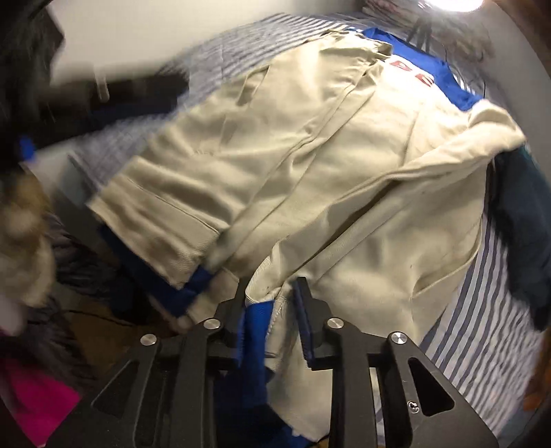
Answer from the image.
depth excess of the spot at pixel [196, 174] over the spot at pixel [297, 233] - 3.2 cm
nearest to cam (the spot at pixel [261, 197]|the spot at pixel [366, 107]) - the spot at pixel [261, 197]
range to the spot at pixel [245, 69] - 21.5 cm
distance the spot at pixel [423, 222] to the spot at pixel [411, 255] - 3.1 cm
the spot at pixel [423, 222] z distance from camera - 13.5 cm
